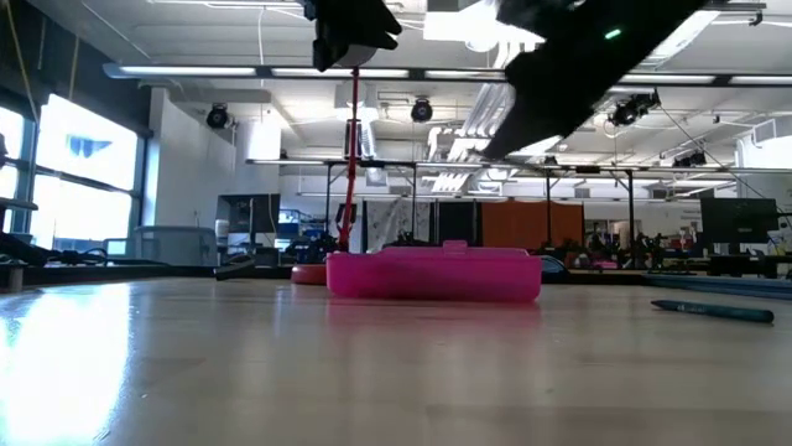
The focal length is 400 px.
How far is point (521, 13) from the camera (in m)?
0.291
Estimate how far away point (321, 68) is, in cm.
49.8
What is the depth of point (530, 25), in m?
0.307
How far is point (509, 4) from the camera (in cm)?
29.2
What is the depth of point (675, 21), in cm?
27.2
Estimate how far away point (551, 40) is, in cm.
30.0
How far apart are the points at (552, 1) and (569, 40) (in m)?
0.031
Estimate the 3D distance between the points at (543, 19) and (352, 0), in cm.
19.8
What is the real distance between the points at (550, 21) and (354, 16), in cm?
24.3
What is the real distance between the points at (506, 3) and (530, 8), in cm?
3.0
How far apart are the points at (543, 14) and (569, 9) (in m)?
0.022
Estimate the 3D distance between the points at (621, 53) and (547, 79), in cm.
8.0
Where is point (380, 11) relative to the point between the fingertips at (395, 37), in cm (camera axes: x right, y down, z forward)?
-1.5, -1.8, -2.0
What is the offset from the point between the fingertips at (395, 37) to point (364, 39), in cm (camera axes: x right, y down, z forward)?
-3.4, -0.2, 0.8
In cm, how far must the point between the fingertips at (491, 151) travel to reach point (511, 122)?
3.9
